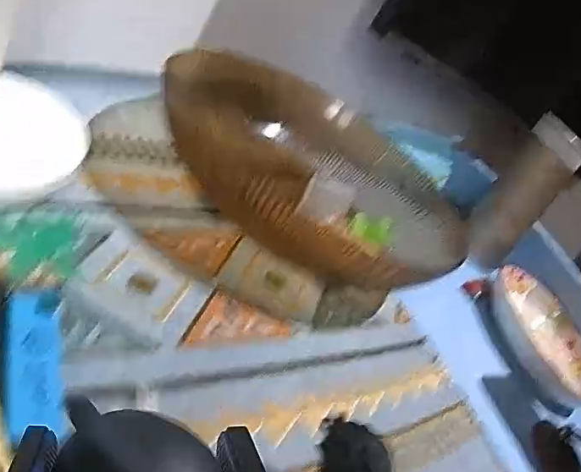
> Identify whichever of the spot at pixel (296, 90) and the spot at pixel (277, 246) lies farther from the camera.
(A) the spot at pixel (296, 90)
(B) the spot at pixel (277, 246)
A
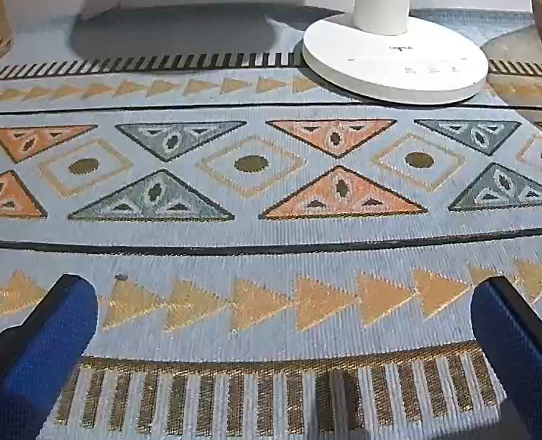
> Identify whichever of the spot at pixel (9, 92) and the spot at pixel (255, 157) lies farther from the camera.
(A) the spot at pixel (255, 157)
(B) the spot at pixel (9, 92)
B
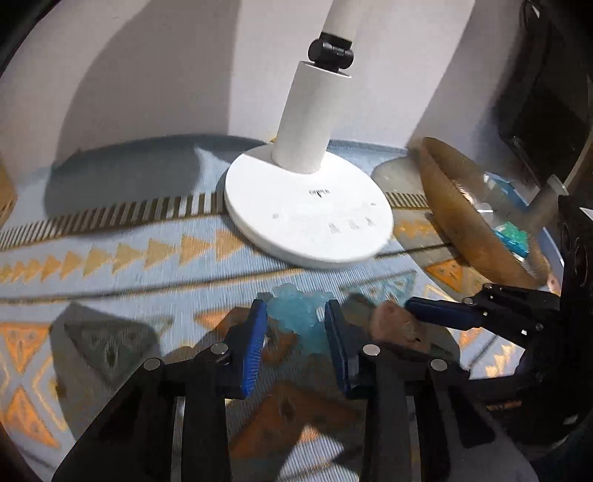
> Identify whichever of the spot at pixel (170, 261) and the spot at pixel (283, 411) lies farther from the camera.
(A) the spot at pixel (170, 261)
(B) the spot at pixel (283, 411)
A
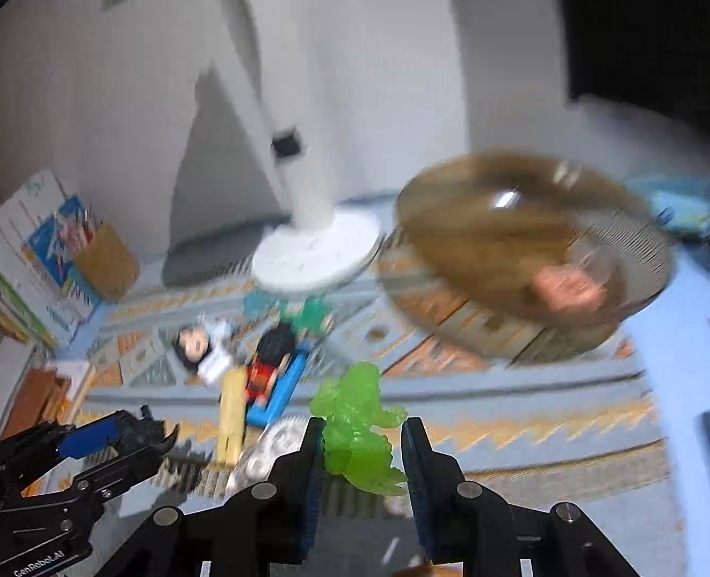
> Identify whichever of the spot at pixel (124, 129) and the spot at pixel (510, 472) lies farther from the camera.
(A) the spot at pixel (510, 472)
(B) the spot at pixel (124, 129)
B
